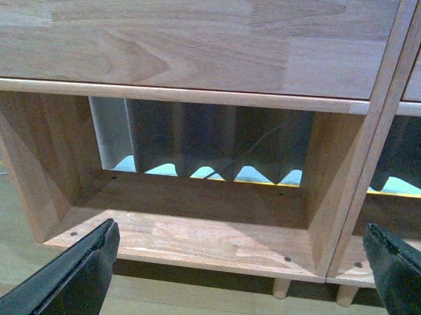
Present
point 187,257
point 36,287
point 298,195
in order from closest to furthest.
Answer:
point 36,287, point 187,257, point 298,195

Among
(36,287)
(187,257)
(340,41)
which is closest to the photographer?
(36,287)

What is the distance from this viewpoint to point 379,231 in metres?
0.09

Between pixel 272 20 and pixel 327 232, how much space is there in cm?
36.1

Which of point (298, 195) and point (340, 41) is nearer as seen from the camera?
point (340, 41)

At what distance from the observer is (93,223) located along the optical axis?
26.93 inches

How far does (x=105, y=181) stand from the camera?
0.83m

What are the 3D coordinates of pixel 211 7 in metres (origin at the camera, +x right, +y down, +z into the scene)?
(0.001, -0.176, 0.366)

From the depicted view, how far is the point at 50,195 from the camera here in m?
0.63

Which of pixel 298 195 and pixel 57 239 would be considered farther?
pixel 298 195

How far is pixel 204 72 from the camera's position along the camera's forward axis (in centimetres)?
40.2

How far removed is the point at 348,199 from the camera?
0.48m

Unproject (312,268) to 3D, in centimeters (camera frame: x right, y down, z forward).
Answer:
(20.0, 21.6, 58.9)

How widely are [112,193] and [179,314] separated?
1.097 feet

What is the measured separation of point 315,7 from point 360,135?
0.580 ft

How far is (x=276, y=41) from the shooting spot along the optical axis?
0.37 metres

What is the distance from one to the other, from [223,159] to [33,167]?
1.551 ft

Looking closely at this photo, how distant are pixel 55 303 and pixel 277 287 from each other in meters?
0.65

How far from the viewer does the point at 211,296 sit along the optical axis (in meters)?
0.69

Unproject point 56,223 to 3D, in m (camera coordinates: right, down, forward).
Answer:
(-0.337, 0.144, 0.666)

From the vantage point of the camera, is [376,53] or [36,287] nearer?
[36,287]

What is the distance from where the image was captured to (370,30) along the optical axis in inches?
13.98

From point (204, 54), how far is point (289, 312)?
56.5 cm
